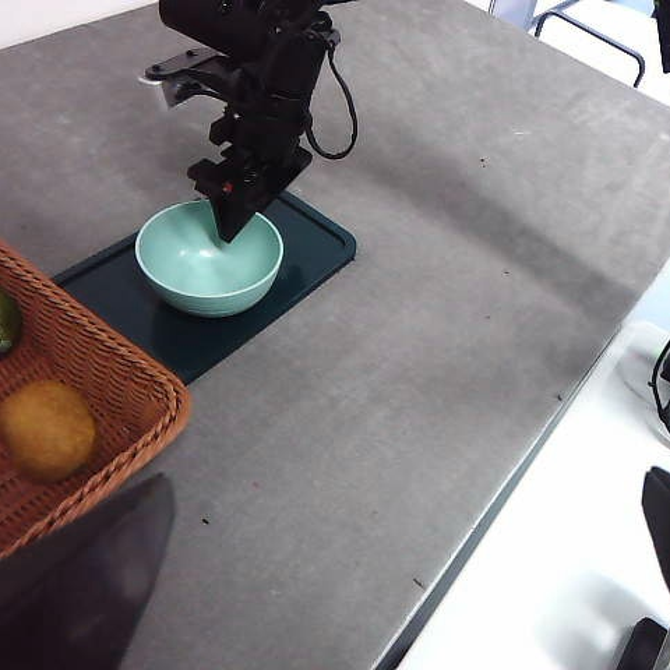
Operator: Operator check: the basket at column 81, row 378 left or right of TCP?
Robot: left
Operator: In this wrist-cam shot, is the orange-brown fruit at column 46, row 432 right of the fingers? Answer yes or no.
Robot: no
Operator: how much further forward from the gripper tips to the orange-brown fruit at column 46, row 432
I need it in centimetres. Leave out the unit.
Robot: 26.5
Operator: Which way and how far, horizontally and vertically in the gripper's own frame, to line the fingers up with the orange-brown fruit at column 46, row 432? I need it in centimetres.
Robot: left 24.1; down 13.5
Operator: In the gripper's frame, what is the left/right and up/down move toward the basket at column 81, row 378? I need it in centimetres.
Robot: left 25.3; down 13.0
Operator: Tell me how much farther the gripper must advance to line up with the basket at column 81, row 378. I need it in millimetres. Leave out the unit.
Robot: 339
